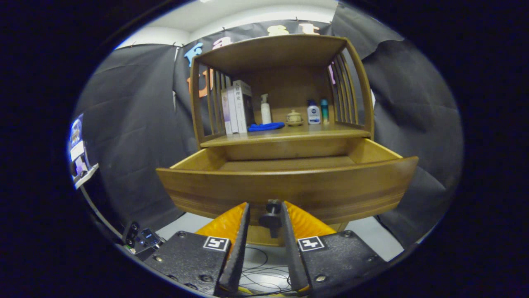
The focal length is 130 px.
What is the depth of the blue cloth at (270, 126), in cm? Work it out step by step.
True size ≈ 16.1 cm
Endpoints: (248, 128), (284, 125)
Apparent size = √((284 - 248)² + (128 - 125)²) = 36 px
Distance from the camera = focal length × true size / apparent size = 130 × 16.1 / 36 = 58.1 cm
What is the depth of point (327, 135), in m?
0.332
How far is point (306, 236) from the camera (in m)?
0.078
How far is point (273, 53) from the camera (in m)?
0.390
